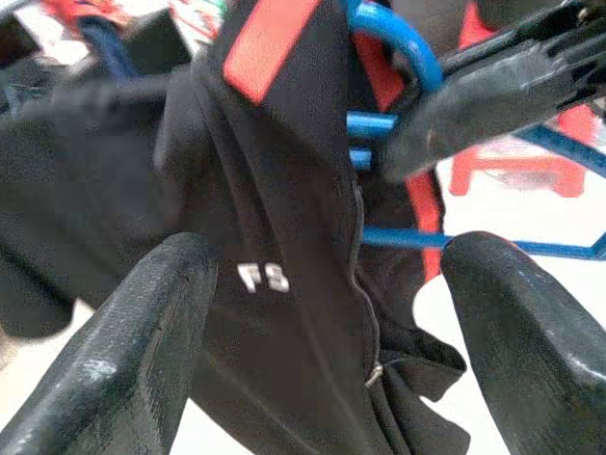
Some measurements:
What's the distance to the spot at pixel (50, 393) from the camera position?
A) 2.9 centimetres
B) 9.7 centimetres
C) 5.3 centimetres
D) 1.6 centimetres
C
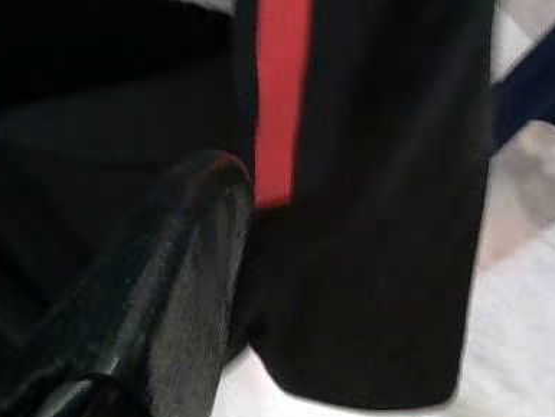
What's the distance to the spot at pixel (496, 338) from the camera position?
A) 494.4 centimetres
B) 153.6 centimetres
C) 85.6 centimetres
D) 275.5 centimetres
C
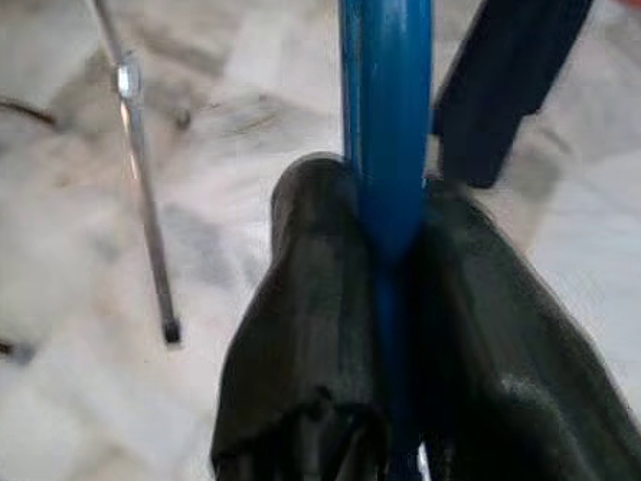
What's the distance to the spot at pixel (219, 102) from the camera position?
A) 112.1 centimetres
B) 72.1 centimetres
A
